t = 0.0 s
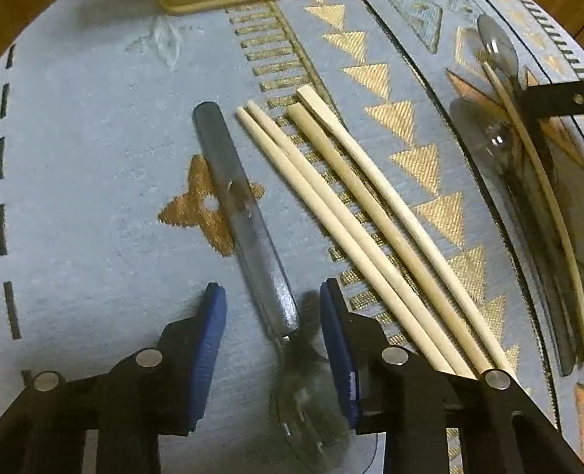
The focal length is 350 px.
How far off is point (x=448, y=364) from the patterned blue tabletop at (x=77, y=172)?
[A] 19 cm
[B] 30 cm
[A] 19 cm
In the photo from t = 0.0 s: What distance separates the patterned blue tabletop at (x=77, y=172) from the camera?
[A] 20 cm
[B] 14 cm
[B] 14 cm
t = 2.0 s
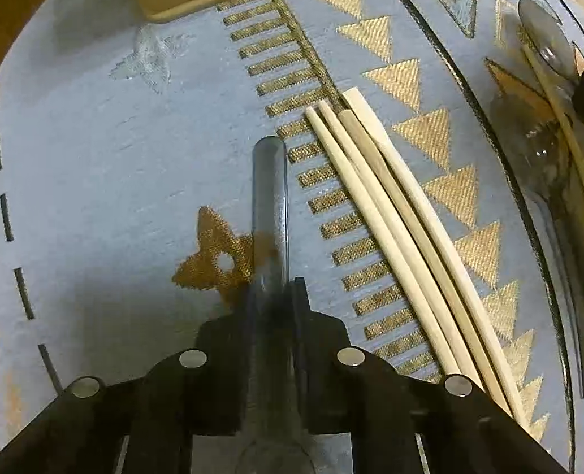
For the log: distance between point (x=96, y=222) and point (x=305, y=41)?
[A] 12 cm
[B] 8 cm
[A] 12 cm
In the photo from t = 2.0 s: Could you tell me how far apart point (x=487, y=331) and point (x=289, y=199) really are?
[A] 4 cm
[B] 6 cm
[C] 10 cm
[C] 10 cm
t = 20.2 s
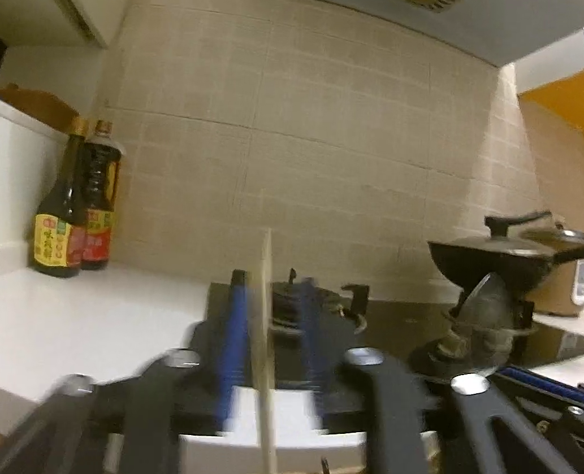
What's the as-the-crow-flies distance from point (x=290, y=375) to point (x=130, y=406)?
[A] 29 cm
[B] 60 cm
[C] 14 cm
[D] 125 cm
[A] 29 cm
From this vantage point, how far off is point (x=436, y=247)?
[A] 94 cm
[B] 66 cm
[B] 66 cm
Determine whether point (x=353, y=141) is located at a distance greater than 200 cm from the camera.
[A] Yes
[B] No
[B] No
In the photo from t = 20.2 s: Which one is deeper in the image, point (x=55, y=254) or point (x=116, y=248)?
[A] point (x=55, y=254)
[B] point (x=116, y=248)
[B] point (x=116, y=248)
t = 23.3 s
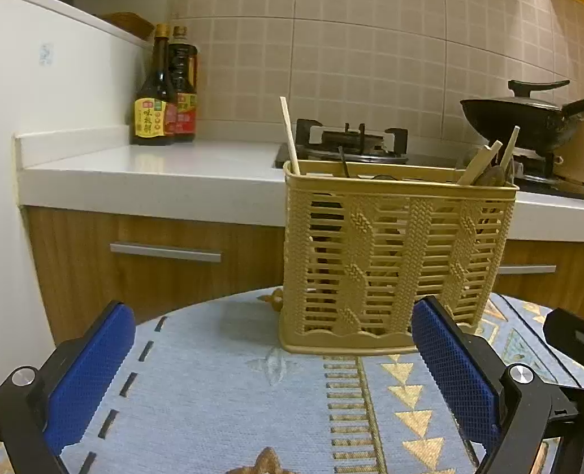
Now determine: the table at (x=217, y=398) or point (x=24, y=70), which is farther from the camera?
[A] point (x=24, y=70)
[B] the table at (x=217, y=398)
[A] point (x=24, y=70)
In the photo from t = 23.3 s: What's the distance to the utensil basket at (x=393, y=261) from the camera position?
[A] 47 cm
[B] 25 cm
[B] 25 cm
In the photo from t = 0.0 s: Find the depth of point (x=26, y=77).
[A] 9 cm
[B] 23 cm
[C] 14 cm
[C] 14 cm
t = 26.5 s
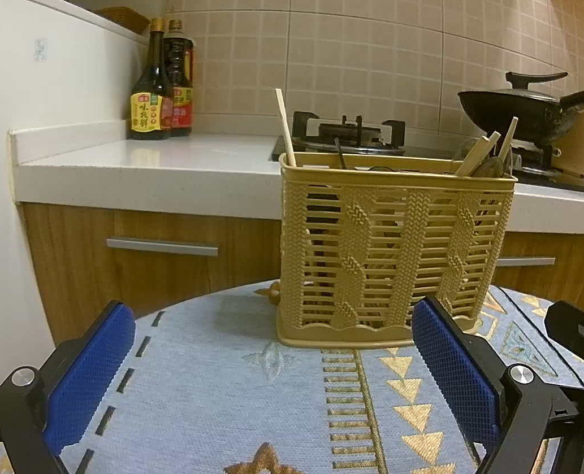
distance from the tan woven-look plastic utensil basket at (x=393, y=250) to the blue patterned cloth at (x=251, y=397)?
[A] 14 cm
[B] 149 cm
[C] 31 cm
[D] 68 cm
[A] 14 cm
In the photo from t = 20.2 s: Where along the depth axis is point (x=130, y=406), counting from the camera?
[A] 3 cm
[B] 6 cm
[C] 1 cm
[B] 6 cm
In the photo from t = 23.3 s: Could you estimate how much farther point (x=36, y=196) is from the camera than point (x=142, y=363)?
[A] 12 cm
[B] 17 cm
[A] 12 cm
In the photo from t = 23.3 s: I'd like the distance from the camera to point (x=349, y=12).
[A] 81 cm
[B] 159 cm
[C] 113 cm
[A] 81 cm
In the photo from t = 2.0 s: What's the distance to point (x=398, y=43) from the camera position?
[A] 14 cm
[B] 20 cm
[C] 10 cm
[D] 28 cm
[A] 14 cm
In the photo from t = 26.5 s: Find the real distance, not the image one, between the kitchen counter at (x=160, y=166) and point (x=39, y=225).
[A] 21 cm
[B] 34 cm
[A] 21 cm
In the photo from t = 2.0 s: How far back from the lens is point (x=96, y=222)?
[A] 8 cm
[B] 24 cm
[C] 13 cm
[C] 13 cm
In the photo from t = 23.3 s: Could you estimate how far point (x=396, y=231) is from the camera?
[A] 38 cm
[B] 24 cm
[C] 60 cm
[B] 24 cm
